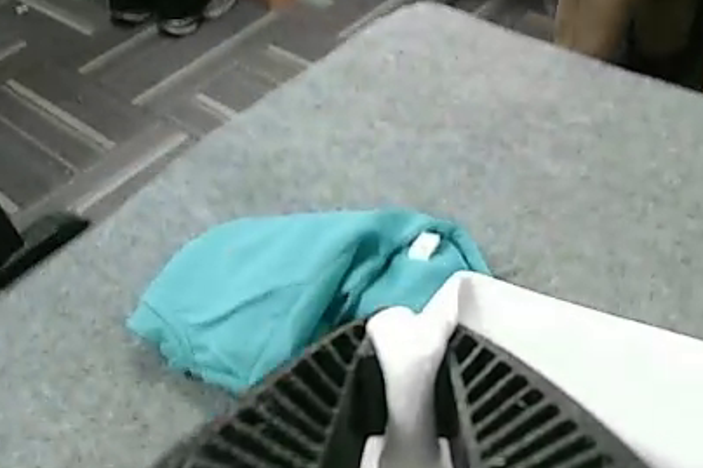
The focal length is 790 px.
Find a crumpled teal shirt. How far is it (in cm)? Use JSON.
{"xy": [293, 282], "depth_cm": 44.9}
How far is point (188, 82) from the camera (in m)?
1.874
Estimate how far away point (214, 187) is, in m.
0.569
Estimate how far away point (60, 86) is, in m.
1.901
